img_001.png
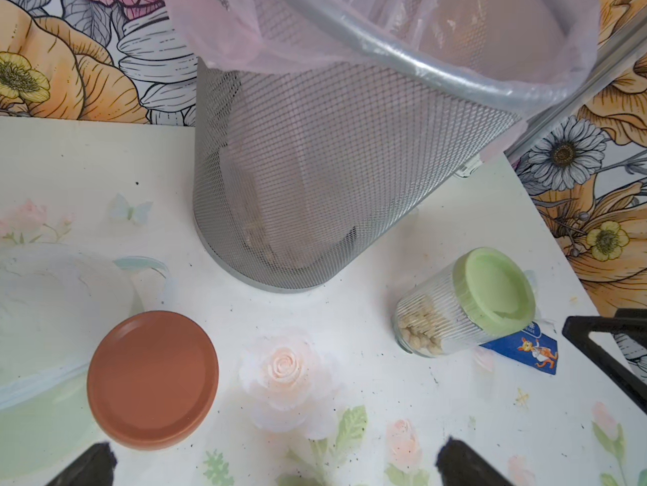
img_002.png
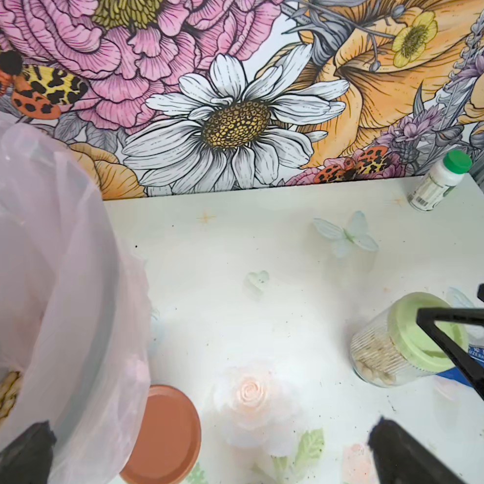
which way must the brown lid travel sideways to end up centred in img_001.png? right
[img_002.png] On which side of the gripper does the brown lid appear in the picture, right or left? left
